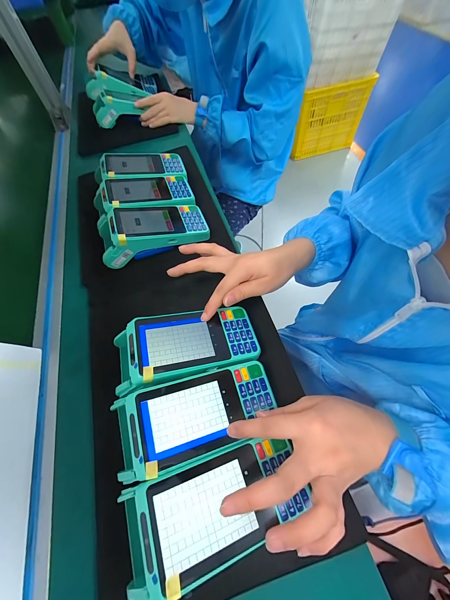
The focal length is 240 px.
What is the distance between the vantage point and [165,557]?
0.184 metres

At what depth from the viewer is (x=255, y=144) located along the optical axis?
607 millimetres

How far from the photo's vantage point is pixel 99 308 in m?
0.371

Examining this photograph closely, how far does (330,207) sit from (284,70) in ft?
1.069

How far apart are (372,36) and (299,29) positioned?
85.4 centimetres

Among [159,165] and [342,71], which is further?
[342,71]

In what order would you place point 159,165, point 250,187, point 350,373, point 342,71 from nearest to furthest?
1. point 350,373
2. point 159,165
3. point 250,187
4. point 342,71

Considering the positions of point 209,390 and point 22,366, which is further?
point 22,366

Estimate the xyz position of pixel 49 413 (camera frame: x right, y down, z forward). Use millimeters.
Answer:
(-222, 144, 309)

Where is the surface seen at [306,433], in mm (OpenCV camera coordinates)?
(67, 109, 201)

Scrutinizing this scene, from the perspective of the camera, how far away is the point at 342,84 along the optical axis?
3.831ft

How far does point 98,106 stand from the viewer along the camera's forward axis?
21.81 inches

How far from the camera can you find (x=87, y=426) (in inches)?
12.37

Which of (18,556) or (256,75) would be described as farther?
(256,75)

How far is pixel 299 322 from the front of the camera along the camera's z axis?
0.516 m

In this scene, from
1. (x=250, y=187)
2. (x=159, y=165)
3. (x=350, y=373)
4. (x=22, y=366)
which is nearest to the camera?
(x=22, y=366)

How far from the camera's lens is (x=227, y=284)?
292 mm

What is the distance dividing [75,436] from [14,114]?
1.593 m

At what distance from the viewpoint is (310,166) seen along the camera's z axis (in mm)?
1860

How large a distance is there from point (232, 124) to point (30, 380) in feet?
2.161

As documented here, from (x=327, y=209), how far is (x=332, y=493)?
39.5 centimetres

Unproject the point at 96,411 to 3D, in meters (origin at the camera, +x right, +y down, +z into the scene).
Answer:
(-0.169, 0.147, 0.322)

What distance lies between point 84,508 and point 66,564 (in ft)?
0.143
